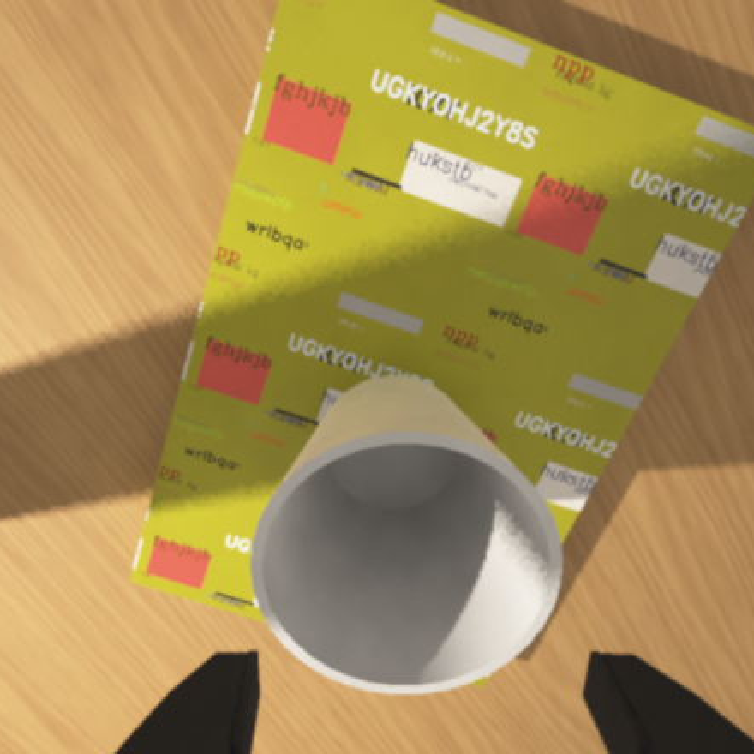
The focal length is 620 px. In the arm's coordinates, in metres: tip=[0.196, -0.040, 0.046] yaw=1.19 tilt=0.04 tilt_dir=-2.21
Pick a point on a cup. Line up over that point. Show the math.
Cup: at (405, 545)
Going straight down, the gripper lands at: (396, 437)
Offset right in the picture ≈ 0.002 m
Offset up in the picture ≈ -0.032 m
Picture right, in the arm's axes = (cos(yaw), sin(yaw)) = (cos(1.19), sin(1.19)) = (0.372, 0.928)
Picture up, in the arm's axes = (-sin(yaw), cos(yaw)) = (-0.928, 0.372)
Move = offset right * picture right + offset up * picture up = 0.002 * (0.372, 0.928) + (-0.032) * (-0.928, 0.372) = (0.030, -0.010) m
Target = tip + move = (0.196, -0.040) + (0.030, -0.010) = (0.226, -0.050) m
Length of the move = sqrt(0.030^2 + (-0.010)^2) = 0.032 m
Already lined up (within 0.02 m)? 0.032 >= 0.02, so no
